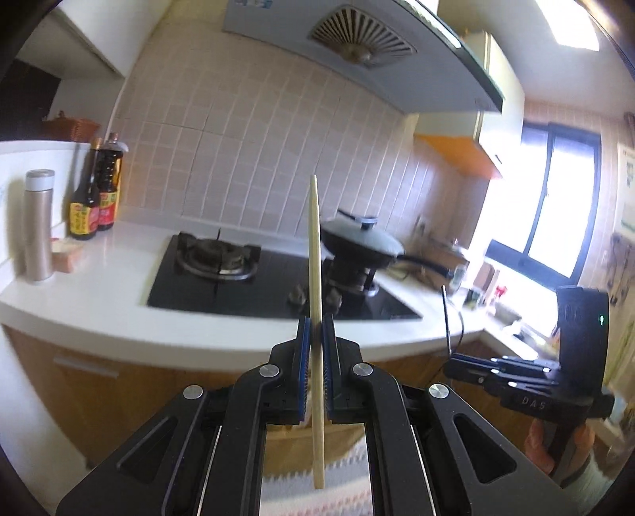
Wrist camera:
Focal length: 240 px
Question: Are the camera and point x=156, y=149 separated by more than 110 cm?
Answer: no

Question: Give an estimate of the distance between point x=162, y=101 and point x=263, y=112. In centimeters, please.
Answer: 37.4 cm

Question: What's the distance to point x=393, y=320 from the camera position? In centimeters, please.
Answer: 62.3 cm

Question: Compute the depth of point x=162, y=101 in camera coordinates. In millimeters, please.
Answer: 563 mm

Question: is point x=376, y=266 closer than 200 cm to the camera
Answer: yes

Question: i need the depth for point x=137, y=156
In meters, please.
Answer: 0.604 m

